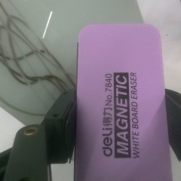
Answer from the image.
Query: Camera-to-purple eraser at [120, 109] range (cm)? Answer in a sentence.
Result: The camera is 8.5 cm from the purple eraser at [120, 109].
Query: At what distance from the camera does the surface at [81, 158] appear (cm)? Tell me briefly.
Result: Maybe 8.3 cm.
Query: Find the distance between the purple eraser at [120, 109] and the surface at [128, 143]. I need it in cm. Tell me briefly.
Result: 1.8 cm or so.
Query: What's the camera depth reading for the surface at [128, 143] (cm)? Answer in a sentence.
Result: It's roughly 8.2 cm from the lens.
